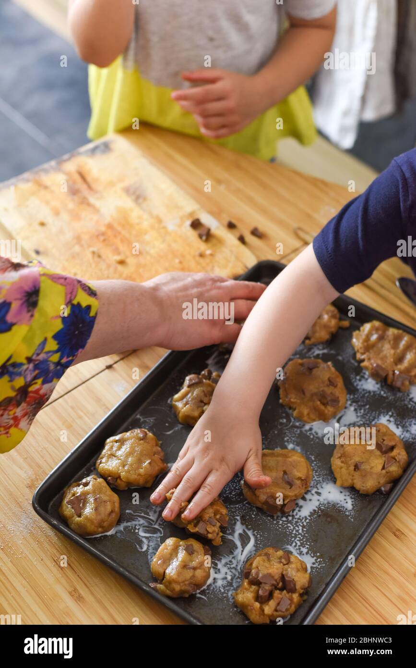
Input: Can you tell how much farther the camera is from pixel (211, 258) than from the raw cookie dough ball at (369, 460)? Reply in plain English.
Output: Roughly 14.8 cm farther from the camera.
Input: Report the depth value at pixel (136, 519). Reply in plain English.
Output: The camera is 80.0 cm from pixel (136, 519).
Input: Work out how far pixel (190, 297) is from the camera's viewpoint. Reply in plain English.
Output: Estimated at 88.1 cm.
